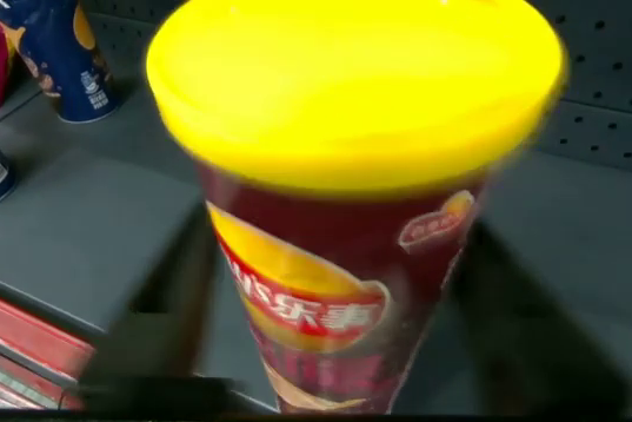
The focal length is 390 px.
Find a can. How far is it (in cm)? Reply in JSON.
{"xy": [46, 27], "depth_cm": 30.9}
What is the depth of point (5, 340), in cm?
28.3
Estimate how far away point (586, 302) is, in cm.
26.2
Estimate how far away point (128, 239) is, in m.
0.298
